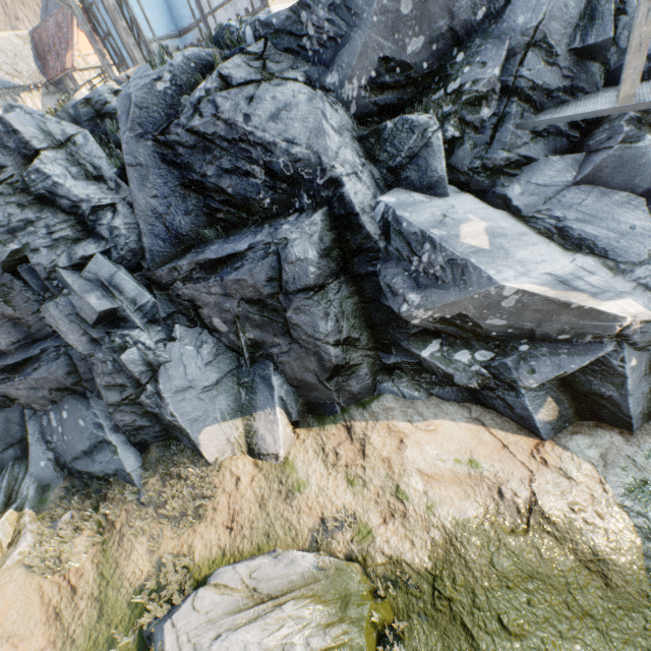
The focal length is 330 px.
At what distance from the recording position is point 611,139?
670cm

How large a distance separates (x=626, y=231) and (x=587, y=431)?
4.52 meters

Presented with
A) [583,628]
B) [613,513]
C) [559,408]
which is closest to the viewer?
[583,628]

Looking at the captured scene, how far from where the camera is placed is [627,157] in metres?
6.61

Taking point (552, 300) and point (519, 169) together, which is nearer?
point (552, 300)

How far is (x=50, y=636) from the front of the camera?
249 inches

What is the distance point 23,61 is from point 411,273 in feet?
97.6

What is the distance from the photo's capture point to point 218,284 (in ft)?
23.6

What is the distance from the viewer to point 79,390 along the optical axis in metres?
8.62

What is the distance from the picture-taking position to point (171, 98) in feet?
23.2

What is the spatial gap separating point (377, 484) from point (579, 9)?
415 inches

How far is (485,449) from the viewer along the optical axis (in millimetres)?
7246

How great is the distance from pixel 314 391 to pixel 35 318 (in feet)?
22.7

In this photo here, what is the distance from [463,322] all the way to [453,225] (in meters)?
2.15

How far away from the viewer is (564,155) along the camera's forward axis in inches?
311

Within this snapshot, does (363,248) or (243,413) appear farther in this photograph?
(243,413)

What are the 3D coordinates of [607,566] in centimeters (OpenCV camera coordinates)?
(488, 416, 562)

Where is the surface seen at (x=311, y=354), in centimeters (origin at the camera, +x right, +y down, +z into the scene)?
(-31, 66, 743)

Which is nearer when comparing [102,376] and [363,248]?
[363,248]

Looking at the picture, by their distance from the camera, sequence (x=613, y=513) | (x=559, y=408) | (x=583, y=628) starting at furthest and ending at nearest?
(x=559, y=408) > (x=613, y=513) > (x=583, y=628)

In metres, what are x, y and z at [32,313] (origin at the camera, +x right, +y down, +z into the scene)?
(-6.94, -0.28, 7.70)

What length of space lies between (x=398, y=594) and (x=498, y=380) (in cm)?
480

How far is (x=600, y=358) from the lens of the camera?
23.4 feet
